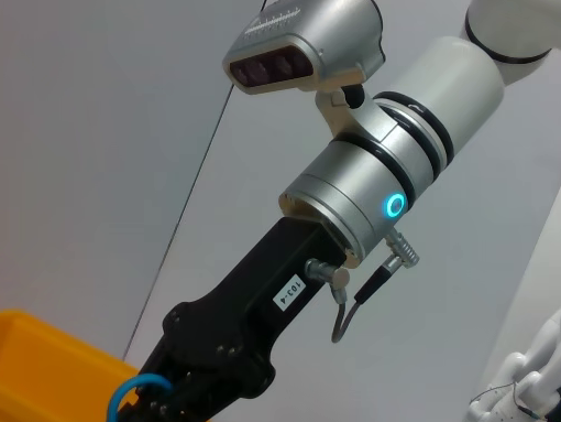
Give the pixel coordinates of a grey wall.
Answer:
[98,126]

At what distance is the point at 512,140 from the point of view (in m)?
0.777

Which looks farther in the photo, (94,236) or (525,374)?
(525,374)

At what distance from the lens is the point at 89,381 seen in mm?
528

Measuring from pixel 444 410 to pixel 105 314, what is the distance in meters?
0.408

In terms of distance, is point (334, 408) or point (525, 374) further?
point (525, 374)

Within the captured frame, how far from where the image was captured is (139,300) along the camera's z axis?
83.8 cm

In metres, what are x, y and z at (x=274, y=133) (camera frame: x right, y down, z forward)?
(-0.008, -0.096, 0.835)

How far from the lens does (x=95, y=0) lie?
1.791ft

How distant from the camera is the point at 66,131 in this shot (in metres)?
0.575

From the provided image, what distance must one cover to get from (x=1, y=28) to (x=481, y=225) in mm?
545

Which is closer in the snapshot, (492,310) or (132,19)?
(132,19)

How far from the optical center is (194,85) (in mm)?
753

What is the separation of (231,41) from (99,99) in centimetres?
24.6

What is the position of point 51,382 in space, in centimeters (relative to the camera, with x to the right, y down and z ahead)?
(-18.3, 13.7, 53.5)

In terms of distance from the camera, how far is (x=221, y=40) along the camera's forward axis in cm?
77.5

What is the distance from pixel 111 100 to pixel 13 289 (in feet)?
0.622

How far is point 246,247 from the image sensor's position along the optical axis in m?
0.836
